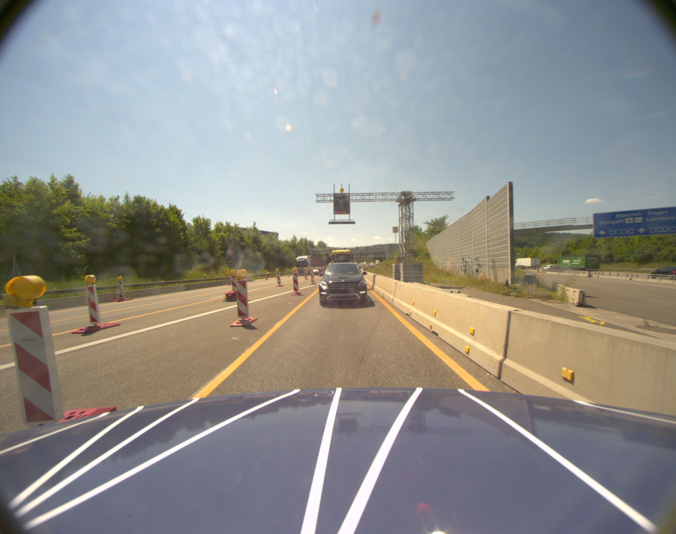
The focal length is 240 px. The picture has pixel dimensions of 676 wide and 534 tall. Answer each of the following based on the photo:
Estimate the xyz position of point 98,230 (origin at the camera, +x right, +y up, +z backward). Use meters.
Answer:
(-27.67, 4.47, -27.24)

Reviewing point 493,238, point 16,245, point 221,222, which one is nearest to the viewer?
point 493,238

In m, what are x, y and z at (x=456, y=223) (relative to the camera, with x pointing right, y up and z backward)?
(12.62, 4.95, -25.49)

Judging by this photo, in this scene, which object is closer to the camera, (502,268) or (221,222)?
(502,268)

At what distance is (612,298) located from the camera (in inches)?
424

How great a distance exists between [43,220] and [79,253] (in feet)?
12.1

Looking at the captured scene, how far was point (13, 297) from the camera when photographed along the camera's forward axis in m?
15.5

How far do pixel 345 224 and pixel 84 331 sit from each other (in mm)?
15002

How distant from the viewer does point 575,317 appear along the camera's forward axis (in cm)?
687

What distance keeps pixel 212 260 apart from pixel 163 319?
37.3 meters

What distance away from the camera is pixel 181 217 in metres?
38.5

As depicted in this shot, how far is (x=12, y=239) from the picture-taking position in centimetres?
1983

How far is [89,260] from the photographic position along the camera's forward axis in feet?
83.3

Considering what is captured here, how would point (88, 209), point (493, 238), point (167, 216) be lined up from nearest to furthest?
point (493, 238)
point (88, 209)
point (167, 216)

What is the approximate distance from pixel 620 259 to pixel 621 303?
267ft

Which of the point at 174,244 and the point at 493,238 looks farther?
the point at 174,244

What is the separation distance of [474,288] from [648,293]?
9.49 meters

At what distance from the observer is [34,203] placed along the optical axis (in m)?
20.5

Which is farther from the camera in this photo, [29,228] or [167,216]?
[167,216]

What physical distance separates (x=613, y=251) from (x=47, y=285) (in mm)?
107462

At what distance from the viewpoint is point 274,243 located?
61.8 meters

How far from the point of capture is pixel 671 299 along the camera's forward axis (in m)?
11.1

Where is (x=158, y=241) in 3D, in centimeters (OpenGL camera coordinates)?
(-2383, 374, -3133)
